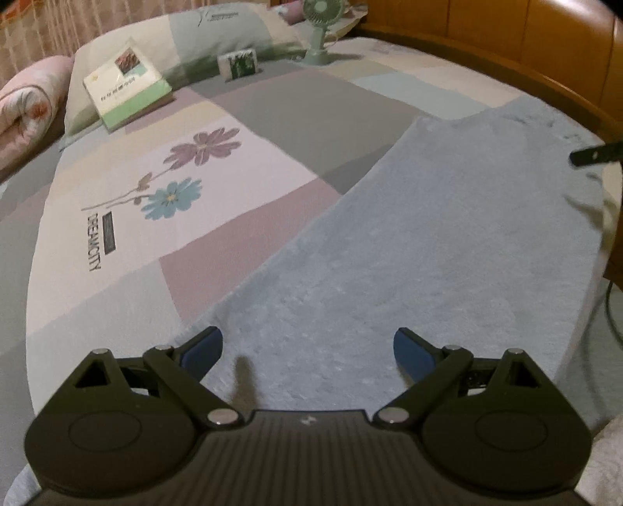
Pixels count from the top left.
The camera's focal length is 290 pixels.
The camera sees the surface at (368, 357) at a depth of 6.5 inches.
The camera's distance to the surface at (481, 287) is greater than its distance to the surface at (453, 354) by 3.8 inches.
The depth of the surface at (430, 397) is 2.7 inches.
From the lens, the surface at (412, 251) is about 8.2 inches away.
